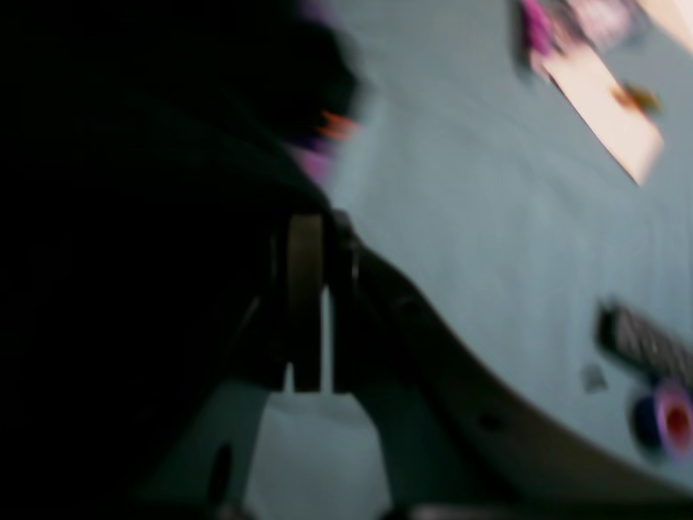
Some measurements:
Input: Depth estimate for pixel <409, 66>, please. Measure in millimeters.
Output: 299
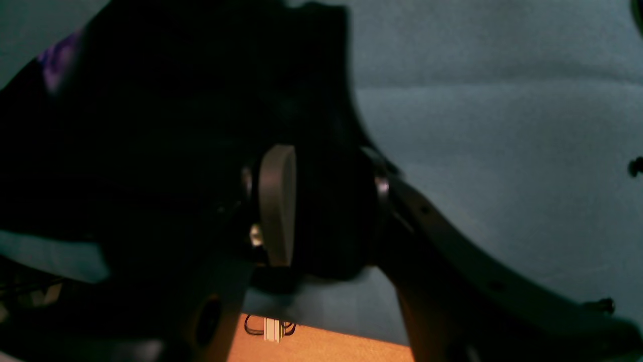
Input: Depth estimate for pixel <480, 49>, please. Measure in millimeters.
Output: 169
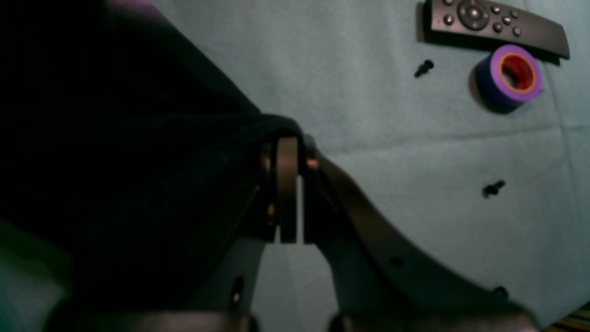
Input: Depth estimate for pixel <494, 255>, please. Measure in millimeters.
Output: 209
